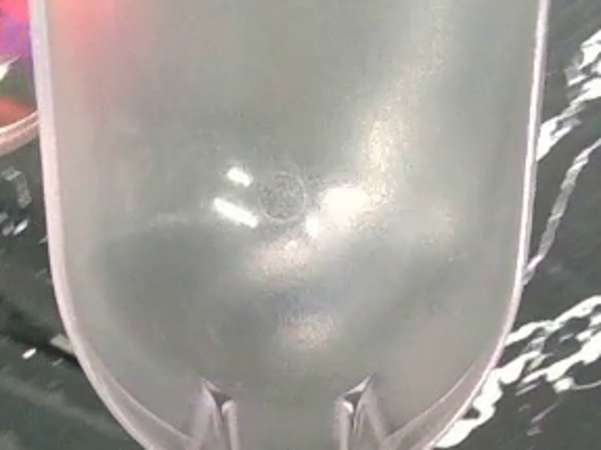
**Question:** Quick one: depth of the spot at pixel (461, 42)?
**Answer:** The depth is 10.9 centimetres.

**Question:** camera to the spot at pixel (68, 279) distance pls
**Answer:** Around 11.1 centimetres.

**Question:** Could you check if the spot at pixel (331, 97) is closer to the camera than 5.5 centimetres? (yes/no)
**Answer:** no

